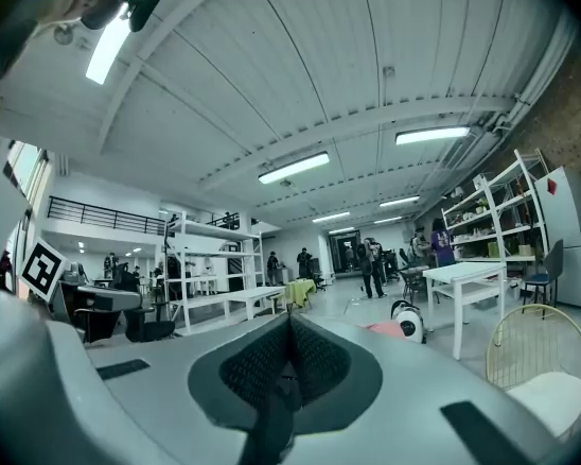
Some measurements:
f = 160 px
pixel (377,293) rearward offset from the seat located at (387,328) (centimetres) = 320
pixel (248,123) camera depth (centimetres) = 188
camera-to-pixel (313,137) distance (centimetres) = 207
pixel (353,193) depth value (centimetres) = 445
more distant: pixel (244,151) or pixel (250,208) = pixel (250,208)
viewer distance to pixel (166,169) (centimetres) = 240
